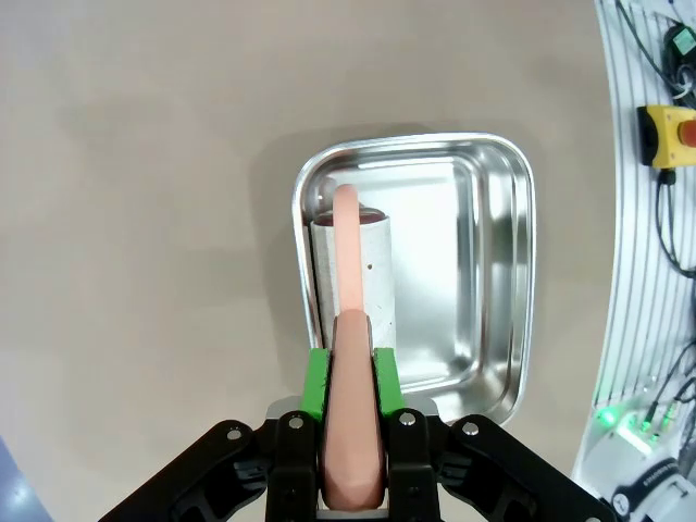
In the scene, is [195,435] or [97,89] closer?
[97,89]

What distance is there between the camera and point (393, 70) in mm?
223

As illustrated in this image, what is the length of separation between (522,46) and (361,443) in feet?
0.861

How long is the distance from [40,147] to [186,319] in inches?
6.50

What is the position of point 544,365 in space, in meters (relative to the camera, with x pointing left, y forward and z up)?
(-0.161, 0.289, -0.081)

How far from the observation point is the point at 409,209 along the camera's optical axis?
24.4cm

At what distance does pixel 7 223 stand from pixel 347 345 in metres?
0.274

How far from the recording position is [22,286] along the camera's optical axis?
230 mm

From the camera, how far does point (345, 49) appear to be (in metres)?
0.218

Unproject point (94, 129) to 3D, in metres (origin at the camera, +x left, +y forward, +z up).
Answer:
(0.166, 0.212, 0.090)

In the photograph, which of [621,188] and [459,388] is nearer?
[459,388]

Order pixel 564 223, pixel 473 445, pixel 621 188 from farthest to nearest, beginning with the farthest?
pixel 621 188 → pixel 564 223 → pixel 473 445

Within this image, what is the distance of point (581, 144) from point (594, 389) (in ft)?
0.720

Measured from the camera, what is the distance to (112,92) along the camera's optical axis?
20.8 cm

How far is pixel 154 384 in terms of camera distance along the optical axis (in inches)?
10.25

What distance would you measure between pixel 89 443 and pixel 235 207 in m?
0.249

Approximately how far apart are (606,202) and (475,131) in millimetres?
125

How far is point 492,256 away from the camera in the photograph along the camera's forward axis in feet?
0.793

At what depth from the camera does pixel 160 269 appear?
24.0cm

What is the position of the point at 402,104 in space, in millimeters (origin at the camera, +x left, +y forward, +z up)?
(-35, 230, 100)

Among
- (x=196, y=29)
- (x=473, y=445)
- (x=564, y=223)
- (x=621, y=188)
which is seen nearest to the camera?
(x=473, y=445)

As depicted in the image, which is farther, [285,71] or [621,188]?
[621,188]

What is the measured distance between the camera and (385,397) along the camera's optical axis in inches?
4.59
